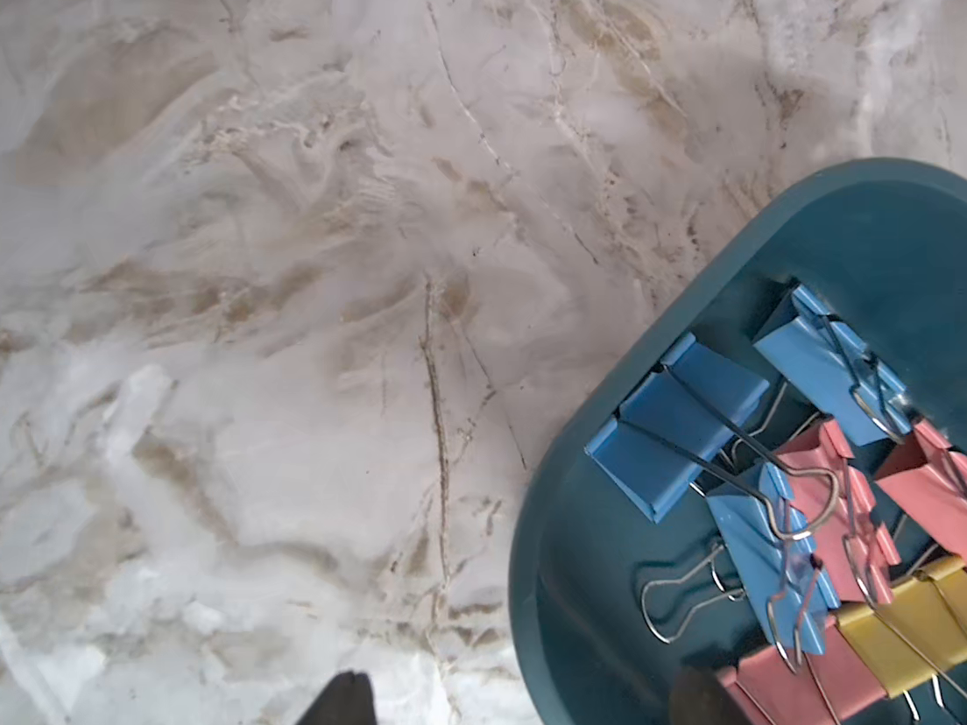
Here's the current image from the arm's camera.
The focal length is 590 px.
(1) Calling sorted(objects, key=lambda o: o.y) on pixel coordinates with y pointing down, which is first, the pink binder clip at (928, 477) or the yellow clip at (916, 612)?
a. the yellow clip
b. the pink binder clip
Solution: b
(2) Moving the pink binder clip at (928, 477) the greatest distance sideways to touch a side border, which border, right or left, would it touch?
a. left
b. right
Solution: a
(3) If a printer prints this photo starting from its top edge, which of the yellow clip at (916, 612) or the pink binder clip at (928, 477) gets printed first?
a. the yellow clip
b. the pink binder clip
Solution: b
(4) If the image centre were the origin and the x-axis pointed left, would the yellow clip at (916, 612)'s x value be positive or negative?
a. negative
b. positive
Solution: a
